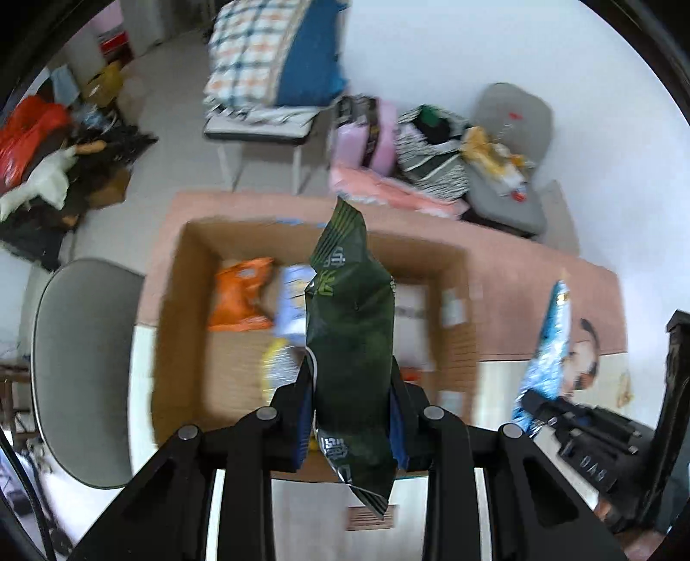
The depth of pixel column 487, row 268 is 43 cm.
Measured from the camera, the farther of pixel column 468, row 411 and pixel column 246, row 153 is pixel column 246, row 153.
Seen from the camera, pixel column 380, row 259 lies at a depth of 34 cm.
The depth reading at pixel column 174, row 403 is 23 cm.
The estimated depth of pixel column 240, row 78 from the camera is 64 cm.
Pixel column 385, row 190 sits 89 cm from the camera.
